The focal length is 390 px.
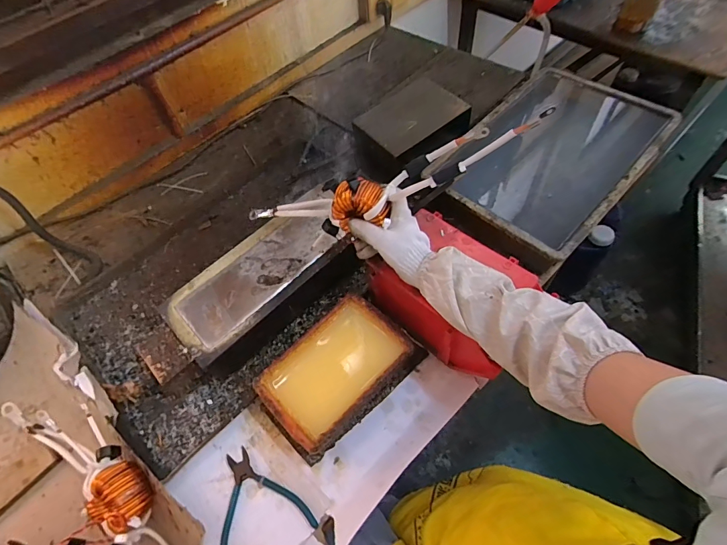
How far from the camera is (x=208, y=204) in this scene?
81.3 centimetres

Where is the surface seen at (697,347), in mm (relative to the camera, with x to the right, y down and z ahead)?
(965, 216, 1126)

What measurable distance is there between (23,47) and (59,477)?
68.9 centimetres

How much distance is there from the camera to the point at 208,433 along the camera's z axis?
1.864 ft

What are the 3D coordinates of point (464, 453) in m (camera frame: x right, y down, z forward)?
(0.311, 0.557, 1.198)

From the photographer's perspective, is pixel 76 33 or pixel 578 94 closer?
pixel 76 33

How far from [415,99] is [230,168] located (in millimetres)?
441

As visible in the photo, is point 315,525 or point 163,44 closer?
point 315,525

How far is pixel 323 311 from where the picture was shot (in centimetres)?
65.8

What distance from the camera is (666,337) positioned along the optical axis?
1219mm

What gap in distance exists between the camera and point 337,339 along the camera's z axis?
563 millimetres

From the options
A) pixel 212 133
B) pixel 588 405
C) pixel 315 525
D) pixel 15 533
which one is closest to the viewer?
pixel 588 405

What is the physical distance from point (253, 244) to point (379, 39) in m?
0.794

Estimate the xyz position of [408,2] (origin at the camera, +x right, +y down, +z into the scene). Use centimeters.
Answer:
(13.5, -80.7, 116.2)

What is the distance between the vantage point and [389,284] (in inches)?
22.18

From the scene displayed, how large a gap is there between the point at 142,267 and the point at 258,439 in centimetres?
40.8

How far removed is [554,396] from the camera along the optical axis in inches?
15.27

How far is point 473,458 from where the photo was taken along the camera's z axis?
118.7 centimetres

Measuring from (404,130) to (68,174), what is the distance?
2.283ft

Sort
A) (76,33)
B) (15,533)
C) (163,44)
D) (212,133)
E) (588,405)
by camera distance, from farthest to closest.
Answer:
(212,133)
(163,44)
(76,33)
(15,533)
(588,405)

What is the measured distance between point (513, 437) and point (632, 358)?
3.193 ft

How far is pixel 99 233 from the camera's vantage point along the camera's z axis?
81.6cm

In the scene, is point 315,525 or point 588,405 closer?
point 588,405
